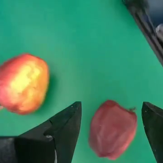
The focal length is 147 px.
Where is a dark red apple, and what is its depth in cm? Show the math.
Location: (112, 129)
Opposite edges: (90, 123), (133, 138)
Apparent span = √((133 - 90)² + (138 - 123)²) = 46 px
Actual span ≈ 5.9 cm
Depth = focal length × actual span / apparent span = 147 × 5.9 / 46 = 18.9 cm
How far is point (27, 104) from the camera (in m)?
0.19
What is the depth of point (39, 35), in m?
0.28
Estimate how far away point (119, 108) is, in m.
0.20
